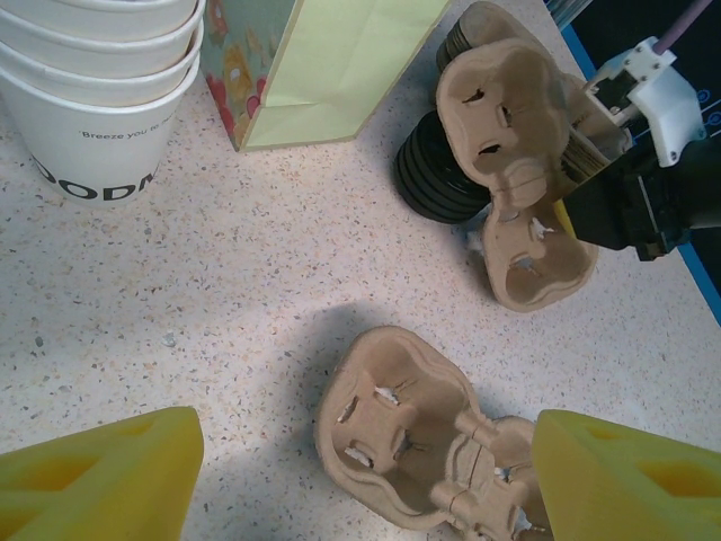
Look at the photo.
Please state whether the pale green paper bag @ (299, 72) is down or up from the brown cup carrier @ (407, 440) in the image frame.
Up
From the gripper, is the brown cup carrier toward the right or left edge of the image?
Right
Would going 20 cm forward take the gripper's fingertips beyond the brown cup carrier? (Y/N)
Y
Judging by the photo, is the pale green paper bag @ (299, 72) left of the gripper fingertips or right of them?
Left
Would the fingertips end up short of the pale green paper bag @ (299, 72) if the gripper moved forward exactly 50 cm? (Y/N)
N
